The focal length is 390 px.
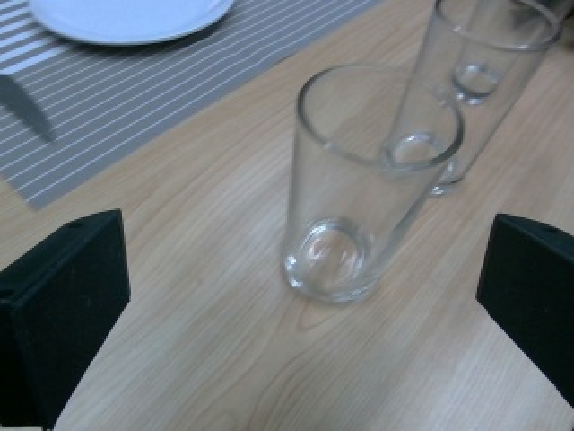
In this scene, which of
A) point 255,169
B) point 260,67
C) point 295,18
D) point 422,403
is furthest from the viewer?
point 295,18

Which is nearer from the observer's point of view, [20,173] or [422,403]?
[422,403]

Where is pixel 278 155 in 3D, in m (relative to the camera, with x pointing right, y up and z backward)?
(-0.006, 0.044, -0.288)

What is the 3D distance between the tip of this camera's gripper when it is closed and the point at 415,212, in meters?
0.07

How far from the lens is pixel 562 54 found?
40.4 centimetres

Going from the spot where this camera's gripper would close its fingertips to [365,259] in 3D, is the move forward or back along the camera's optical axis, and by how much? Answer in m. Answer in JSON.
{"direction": "forward", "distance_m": 0.068}

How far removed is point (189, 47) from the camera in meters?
0.36

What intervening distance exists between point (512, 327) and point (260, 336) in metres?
0.14

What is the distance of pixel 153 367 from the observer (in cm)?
19.1

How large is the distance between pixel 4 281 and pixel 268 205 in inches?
7.91

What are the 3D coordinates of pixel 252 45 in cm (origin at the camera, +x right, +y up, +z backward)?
(-3.4, 16.3, -37.2)

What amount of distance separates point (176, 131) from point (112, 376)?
0.586ft

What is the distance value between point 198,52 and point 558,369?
0.36 meters

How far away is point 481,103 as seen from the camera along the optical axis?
212 mm

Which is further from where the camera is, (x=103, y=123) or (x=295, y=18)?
(x=295, y=18)

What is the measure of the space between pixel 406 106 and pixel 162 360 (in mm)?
168

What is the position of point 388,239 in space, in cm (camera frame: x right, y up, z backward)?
(4.4, -1.0, -17.1)

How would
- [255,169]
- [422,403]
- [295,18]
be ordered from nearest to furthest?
[422,403], [255,169], [295,18]

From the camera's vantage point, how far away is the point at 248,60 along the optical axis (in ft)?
1.18

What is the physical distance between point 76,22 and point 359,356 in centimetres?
39.0

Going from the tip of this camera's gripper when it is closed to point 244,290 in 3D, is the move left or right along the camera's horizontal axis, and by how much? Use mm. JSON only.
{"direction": "left", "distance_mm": 28}

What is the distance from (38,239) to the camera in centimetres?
22.9

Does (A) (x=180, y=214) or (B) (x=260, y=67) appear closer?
(A) (x=180, y=214)

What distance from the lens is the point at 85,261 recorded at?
0.07 meters

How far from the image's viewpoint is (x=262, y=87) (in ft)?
1.10

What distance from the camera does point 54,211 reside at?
24.2cm

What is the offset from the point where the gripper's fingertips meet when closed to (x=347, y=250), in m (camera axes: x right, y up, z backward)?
(0.023, -0.008, -0.062)
